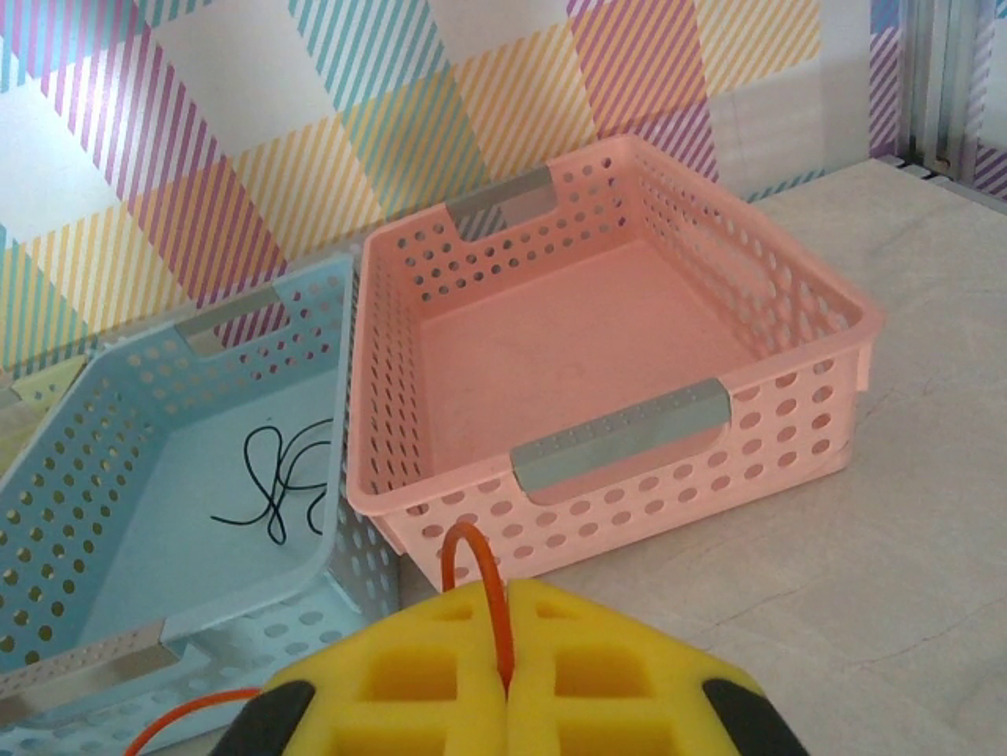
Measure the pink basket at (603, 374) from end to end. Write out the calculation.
Actual size: about 21.0 cm
Edges: (350, 435), (828, 268)
Apparent size = sqrt((828 - 350)^2 + (435 - 268)^2) = 506 px
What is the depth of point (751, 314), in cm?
32.9
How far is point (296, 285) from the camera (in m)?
0.445
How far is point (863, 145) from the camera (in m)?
0.503
